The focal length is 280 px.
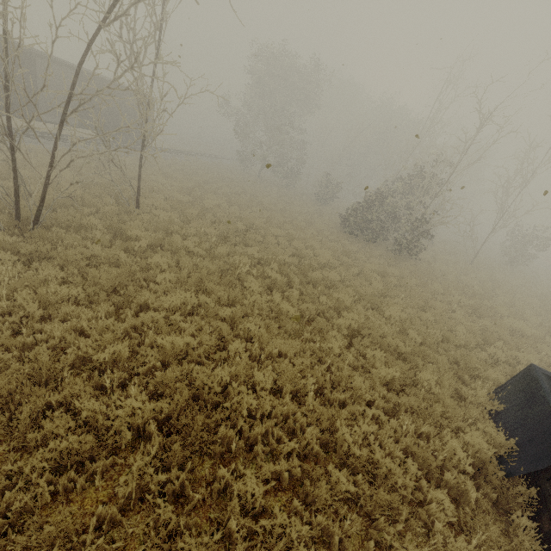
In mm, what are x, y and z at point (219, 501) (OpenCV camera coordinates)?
(-776, 3110, 3791)

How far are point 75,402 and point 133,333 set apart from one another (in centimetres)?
200

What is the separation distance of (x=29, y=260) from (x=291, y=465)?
7745 millimetres

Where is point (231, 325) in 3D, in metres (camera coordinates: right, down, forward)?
(-1.12, 1.28, 6.98)

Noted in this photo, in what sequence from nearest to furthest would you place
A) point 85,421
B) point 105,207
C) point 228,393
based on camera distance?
point 85,421 → point 228,393 → point 105,207

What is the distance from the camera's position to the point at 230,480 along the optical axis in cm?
380

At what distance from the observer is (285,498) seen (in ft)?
13.2

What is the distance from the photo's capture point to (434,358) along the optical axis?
7914 mm

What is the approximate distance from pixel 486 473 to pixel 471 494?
95cm

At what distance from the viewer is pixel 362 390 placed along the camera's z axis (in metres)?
5.77

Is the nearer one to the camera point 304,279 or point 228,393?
point 228,393

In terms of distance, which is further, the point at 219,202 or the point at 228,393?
the point at 219,202

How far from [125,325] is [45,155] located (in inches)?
666

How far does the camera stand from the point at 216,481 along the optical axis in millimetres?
3615

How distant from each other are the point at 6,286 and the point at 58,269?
5.12 ft

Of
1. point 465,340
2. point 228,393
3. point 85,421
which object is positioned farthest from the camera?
point 465,340

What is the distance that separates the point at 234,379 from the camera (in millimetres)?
5418

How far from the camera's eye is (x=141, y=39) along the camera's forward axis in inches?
365

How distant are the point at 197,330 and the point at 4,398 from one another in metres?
3.14

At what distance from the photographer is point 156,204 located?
13367 millimetres

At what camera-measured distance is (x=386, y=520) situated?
13.7ft

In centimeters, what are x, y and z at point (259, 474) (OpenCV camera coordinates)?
(-23, 288, 398)

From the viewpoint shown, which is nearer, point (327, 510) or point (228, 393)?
point (327, 510)
